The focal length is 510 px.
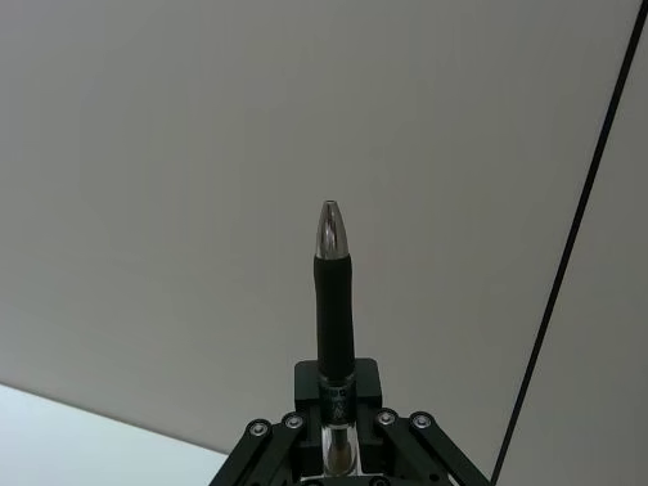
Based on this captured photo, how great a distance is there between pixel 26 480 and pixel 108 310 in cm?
13.8

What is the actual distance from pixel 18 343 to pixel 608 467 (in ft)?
1.617

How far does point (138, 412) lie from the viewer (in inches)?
18.40

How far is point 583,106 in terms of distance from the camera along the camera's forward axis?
23.8 centimetres

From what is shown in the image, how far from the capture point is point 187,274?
0.369 m

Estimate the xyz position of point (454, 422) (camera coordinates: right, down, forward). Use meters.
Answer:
(0.094, 0.129, 0.368)

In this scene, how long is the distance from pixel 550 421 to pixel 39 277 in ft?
1.328

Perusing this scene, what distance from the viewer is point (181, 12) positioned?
0.270m

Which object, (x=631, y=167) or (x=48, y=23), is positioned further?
(x=48, y=23)

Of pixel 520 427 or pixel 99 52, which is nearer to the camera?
pixel 99 52

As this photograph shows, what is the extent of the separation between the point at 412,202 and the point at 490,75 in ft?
0.266

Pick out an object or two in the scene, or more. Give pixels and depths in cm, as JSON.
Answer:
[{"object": "pen", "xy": [334, 298], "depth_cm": 15.5}]

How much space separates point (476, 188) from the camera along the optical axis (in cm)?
27.5

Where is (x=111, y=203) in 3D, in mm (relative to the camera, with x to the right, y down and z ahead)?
(-151, -28, 356)

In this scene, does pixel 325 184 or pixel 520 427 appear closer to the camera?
pixel 325 184

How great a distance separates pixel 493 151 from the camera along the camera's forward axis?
261mm

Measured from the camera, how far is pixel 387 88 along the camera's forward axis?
260 millimetres

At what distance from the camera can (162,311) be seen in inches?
15.60
